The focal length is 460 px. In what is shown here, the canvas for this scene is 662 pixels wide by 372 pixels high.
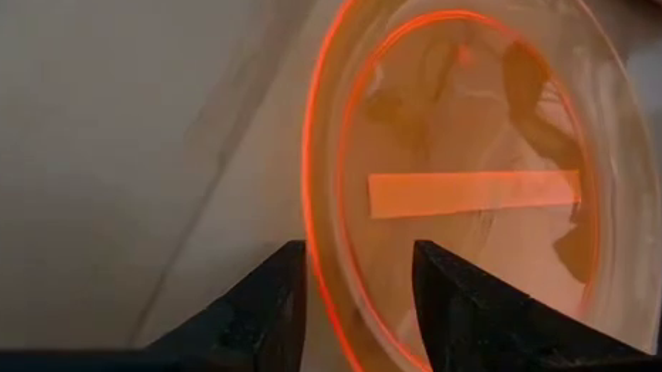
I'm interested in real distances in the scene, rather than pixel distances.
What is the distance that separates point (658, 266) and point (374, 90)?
0.161 metres

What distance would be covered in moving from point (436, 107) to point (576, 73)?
0.245ft

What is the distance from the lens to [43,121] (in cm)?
9.0

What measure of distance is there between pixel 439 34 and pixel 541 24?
2.03 inches

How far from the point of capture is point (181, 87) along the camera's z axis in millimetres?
105

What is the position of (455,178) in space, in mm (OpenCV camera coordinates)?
(38, -2, 142)

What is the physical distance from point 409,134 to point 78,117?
8.5cm

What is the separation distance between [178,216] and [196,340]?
0.047 meters

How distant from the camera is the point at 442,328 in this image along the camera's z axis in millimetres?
86

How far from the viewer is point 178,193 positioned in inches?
4.05

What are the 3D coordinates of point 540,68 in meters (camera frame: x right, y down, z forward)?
(0.076, -0.042, 0.167)

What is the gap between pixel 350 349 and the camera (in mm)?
118

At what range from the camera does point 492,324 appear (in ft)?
0.220

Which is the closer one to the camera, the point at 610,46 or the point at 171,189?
the point at 171,189

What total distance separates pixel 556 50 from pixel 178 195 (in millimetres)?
147

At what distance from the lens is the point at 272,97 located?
0.386 ft

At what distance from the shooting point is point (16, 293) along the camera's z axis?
0.085 meters

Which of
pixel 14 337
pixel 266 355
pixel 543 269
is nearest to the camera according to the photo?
pixel 266 355

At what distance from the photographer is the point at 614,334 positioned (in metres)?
0.178

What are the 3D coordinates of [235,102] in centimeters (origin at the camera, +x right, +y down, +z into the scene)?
(-2.4, -2.0, 11.2)

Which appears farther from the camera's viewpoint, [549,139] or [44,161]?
[549,139]

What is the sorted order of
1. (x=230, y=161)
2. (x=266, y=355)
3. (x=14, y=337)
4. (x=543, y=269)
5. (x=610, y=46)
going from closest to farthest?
(x=266, y=355) < (x=14, y=337) < (x=230, y=161) < (x=543, y=269) < (x=610, y=46)

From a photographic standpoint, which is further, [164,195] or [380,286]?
[380,286]
